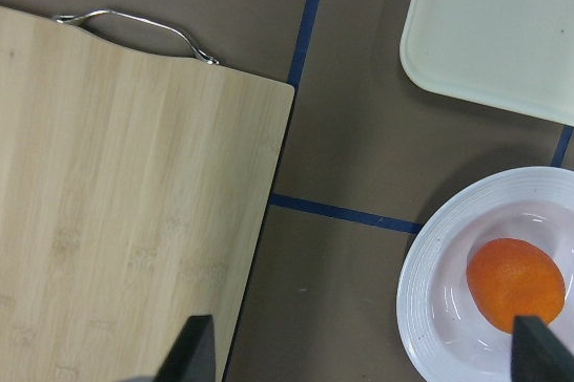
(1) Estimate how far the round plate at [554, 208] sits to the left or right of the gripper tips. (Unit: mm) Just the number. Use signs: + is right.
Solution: 191
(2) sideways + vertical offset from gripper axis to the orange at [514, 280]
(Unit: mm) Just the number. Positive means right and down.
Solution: (139, 62)
